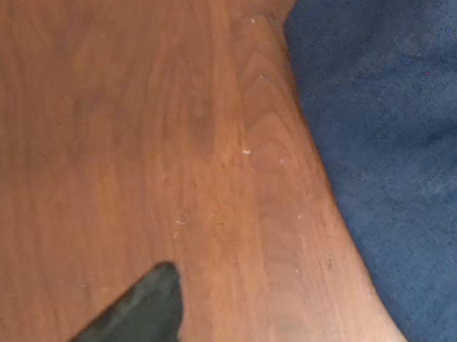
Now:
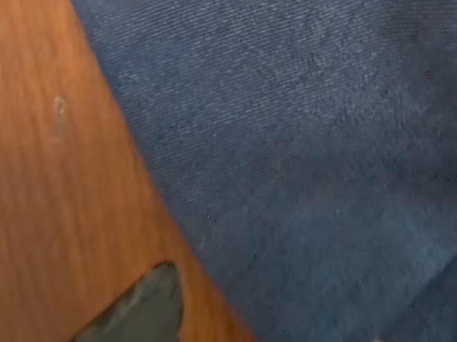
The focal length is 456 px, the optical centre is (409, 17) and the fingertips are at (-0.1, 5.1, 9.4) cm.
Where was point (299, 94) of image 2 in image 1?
[447, 250]
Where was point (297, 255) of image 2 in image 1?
[450, 329]
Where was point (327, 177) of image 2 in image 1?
out of view
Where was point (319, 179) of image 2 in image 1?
out of view
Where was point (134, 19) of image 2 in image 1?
[368, 215]
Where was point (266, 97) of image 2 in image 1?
[431, 252]
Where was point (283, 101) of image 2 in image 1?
[439, 253]
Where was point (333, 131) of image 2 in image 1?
out of view
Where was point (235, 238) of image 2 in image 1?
[421, 321]
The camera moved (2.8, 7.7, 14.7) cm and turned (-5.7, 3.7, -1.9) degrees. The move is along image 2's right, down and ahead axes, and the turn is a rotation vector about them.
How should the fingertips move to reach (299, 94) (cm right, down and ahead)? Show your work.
Same point in image 1: (447, 250)
Lens distortion: small
With the camera's turn undone = (447, 250) rotated by (5.7, -3.7, 1.9) degrees = (410, 195)
Disparity in x = 410 - 299 = 111 px
Pixels from centre = 410 - 409 = 1 px
Depth = (focal length × move right - pixels from centre × move ahead) / disparity = (456 × 2.8 - 1 × 14.7) / 111 = (1276.8 - 14.7) / 111 = 1262.1 / 111 = 11.4 cm
Right of the camera = (x - centre x) × depth / focal length = (299 - 409) × 11.4 / 456 = -2.8 cm
Down from the camera = (y - centre y) × depth / focal length = (94 - 17) × 11.4 / 456 = 1.9 cm
From the fingertips = (right, down, depth) - fingertips = (-2.8, 1.9, 11.4) - (-0.1, 5.1, 9.4) = (-2.7, -3.2, 2.0) cm
Between the fingers? no
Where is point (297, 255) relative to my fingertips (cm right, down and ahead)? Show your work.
Same point in image 1: (450, 329)
Lens distortion: small
With the camera's turn undone = (450, 329) rotated by (5.7, -3.7, 1.9) degrees = (410, 266)
Disparity in x = 410 - 297 = 113 px
Pixels from centre = 410 - 409 = 1 px
Depth = (focal length × move right - pixels from centre × move ahead) / disparity = (456 × 2.8 - 1 × 14.7) / 113 = (1276.8 - 14.7) / 113 = 1262.1 / 113 = 11.2 cm
Right of the camera ≈ -2.7 cm
Down from the camera ≈ 5.5 cm
From the fingertips = (right, down, depth) - fingertips = (-2.7, 5.5, 11.2) - (-0.1, 5.1, 9.4) = (-2.6, 0.4, 1.8) cm
Between the fingers? maybe
